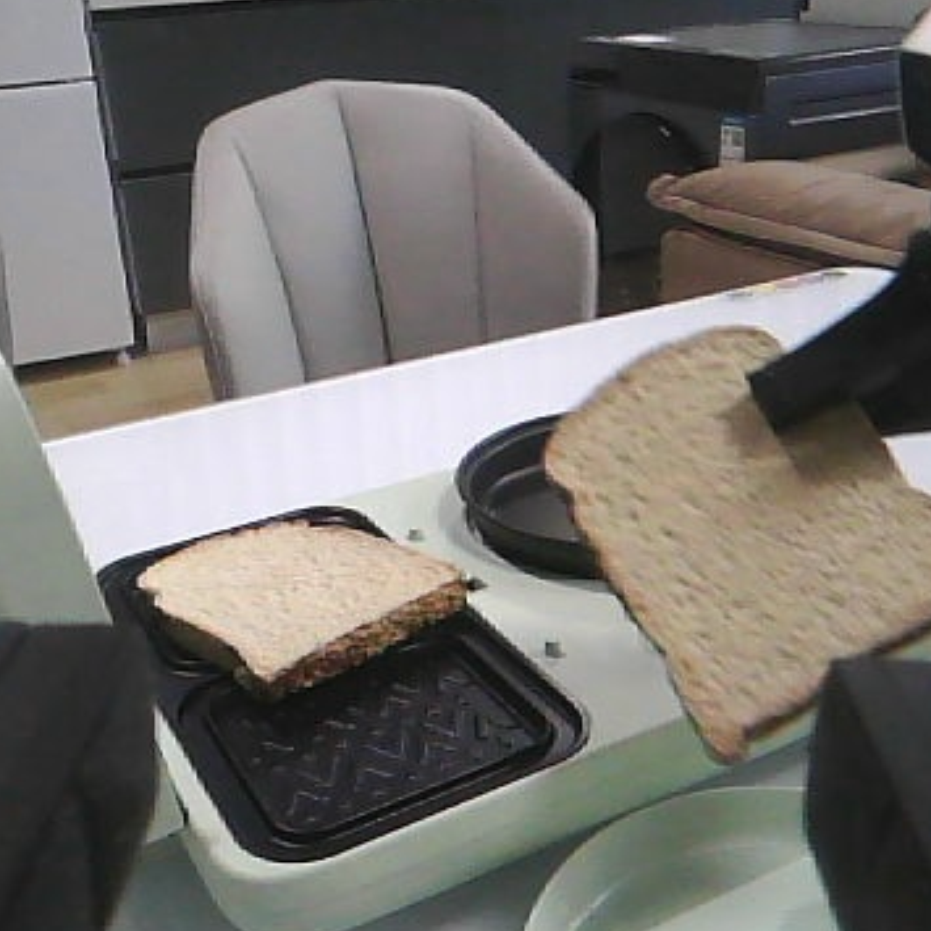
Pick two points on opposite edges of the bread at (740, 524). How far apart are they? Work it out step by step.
Real size ~ 9.8 cm
Endpoints: (624, 601), (876, 436)
Size in pixels = sqrt((876 - 624)**2 + (601 - 436)**2) = 301 px
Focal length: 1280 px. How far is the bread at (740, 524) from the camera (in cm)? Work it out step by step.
Distance = focal length * real size / size in pixels = 1280 * 9.8 / 301 = 41.7 cm
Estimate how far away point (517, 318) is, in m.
1.52
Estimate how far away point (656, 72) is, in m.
2.37
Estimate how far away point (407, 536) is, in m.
0.62
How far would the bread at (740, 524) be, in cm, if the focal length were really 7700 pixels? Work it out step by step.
Distance = focal length * real size / size in pixels = 7700 * 9.8 / 301 = 250.7 cm
